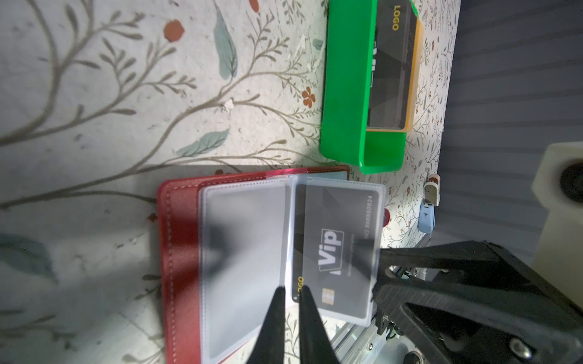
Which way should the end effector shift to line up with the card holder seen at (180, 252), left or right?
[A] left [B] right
[A]
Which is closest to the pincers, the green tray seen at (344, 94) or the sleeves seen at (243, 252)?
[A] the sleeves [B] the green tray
[A]
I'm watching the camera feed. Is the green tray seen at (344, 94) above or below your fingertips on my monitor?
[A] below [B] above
[B]
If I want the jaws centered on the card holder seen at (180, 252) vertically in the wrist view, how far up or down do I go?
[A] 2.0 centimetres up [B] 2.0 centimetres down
[A]
